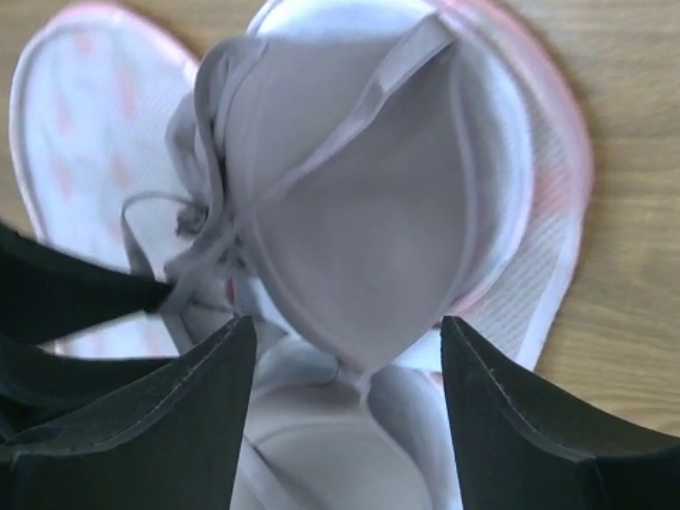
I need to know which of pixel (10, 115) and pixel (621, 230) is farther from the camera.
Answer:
pixel (10, 115)
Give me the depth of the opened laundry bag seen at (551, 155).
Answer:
7.7 inches
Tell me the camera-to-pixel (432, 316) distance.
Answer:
8.9 inches
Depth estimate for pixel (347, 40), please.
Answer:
8.5 inches
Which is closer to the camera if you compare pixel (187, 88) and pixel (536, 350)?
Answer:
pixel (536, 350)
